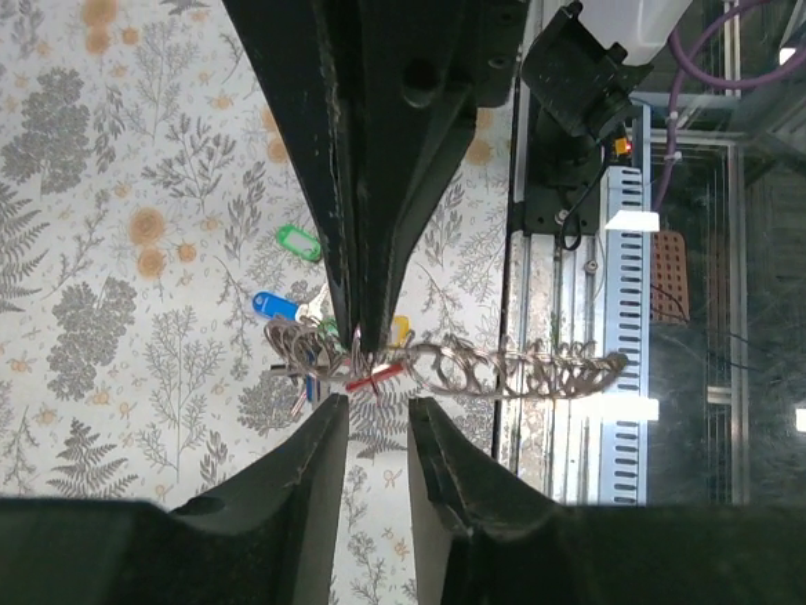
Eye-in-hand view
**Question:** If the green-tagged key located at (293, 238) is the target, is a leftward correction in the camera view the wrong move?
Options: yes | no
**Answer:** no

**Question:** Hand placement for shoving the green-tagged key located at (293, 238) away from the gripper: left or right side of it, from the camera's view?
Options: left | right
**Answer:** right

